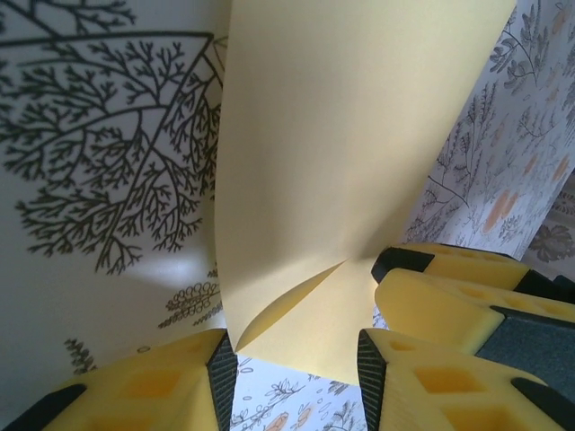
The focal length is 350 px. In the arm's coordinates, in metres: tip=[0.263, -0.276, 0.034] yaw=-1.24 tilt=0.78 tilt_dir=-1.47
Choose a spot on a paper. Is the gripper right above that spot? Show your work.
Paper: pixel (346, 93)
Where the gripper would land: (256, 308)
Offset right in the image ≈ 0.034 m
Offset up in the image ≈ 0.055 m
Image right, in the arm's axes = (cos(yaw), sin(yaw)) = (cos(-1.24), sin(-1.24)) = (0.325, -0.946)
Image up, in the arm's axes = (-sin(yaw), cos(yaw)) = (0.946, 0.325)
Move = offset right × image right + offset up × image up = 0.034 × (0.325, -0.946) + 0.055 × (0.946, 0.325) = (0.063, -0.014) m
Target = tip + move = (0.263, -0.276) + (0.063, -0.014) = (0.326, -0.290) m
Distance to move = √(0.063² + (-0.014)²) = 0.065 m
Lined up (within 0.02 m)? 0.065 ≥ 0.02, so no
